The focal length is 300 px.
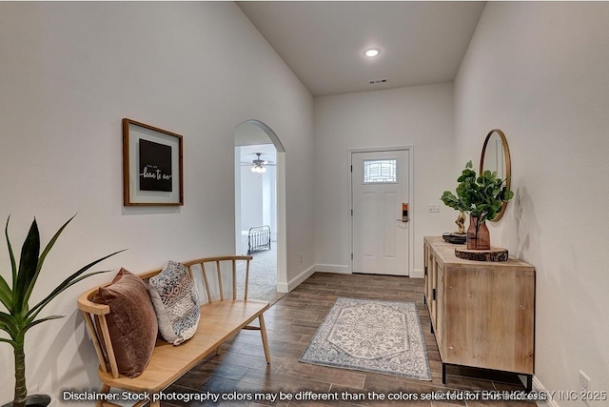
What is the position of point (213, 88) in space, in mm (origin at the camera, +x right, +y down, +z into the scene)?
(-758, -961, 2529)

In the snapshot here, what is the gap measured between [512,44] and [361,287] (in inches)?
126

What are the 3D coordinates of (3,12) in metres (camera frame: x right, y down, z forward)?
(-1.20, -0.76, 1.21)

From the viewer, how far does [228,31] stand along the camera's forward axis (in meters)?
2.75

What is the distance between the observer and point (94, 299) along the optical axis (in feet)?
4.56

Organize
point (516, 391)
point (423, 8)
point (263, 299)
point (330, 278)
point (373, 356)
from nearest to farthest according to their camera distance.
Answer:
1. point (516, 391)
2. point (373, 356)
3. point (423, 8)
4. point (263, 299)
5. point (330, 278)

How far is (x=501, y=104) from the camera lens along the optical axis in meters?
2.42

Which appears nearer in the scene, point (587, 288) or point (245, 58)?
point (587, 288)

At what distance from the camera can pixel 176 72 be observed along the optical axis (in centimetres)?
212

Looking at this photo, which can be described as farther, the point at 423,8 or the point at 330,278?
the point at 330,278

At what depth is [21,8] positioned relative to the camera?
49.9 inches

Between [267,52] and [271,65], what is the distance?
144 millimetres

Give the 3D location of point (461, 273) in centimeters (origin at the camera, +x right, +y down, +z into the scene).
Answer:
(101, 45, 195)

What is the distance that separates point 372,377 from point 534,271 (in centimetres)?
124

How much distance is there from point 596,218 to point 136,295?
6.98ft

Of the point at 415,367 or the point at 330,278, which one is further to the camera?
the point at 330,278

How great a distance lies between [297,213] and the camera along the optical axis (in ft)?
14.5

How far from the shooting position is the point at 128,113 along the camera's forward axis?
69.2 inches

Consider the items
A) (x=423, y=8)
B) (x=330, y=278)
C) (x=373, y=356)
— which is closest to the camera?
(x=373, y=356)

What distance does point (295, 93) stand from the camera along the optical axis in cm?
441

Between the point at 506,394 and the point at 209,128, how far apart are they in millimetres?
2792

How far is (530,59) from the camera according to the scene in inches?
74.5

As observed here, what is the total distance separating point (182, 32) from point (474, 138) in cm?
301
